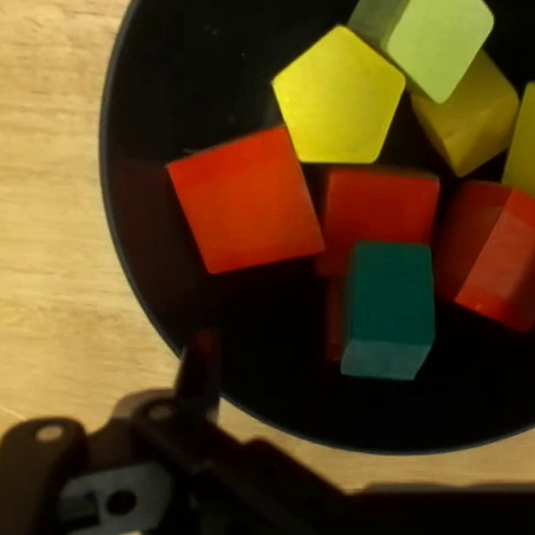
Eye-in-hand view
Distance of the five-sided yellow block located at (339,99) relative to the lime block located at (441,40)? (Unit: cm) Just the number.
=> 3.3
Distance of the red block located at (381,206) relative to the green block located at (388,298)? (Unit: cm) Just the number.
=> 3.5
So how long's the green block located at (388,298)? (Unit: cm) Just the number.
=> 4.2
Give me the depth of the red block located at (381,206). (Unit: cm) Just the number.
=> 19.7
Could you tell me the width of the green block located at (388,298)? (Unit: cm) Just the number.
=> 2.5
With the gripper opened to 1.6 cm, will the five-sided yellow block located at (339,99) fit between the fingers?
=> no
